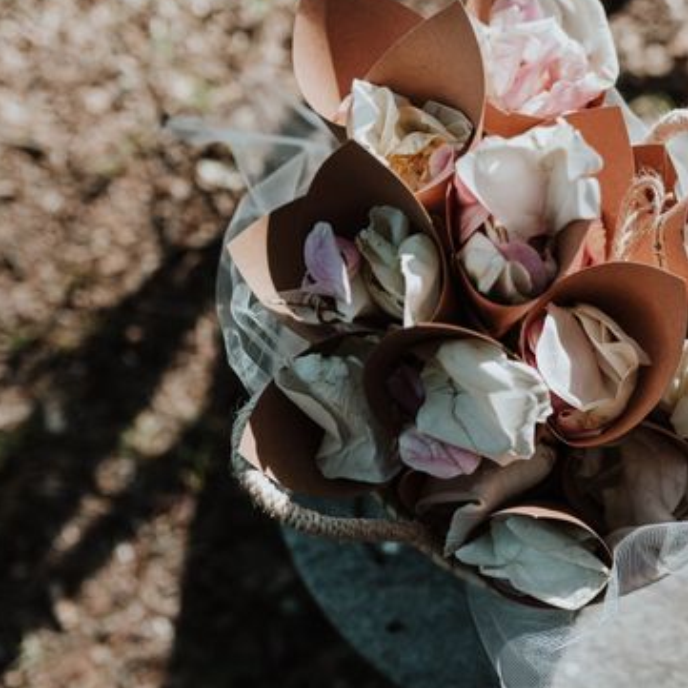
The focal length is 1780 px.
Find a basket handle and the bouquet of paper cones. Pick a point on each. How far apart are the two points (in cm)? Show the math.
Basket handle: pixel (317, 519), depth ~ 91.7 cm
Bouquet of paper cones: pixel (519, 288), depth ~ 91.4 cm
Difference across the image ~ 15.8 cm
Depth difference = 91.7 - 91.4 = 0.3 cm
Total distance = sqrt(difference across the image**2 + depth difference**2) = sqrt(15.8**2 + 0.3**2) = 15.8 cm
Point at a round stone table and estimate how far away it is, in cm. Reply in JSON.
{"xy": [664, 616], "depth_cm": 123.2}
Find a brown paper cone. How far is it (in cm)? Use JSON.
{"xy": [345, 218], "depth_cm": 93.0}
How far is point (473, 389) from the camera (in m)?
0.889
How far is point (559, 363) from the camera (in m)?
0.895
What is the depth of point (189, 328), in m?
1.599
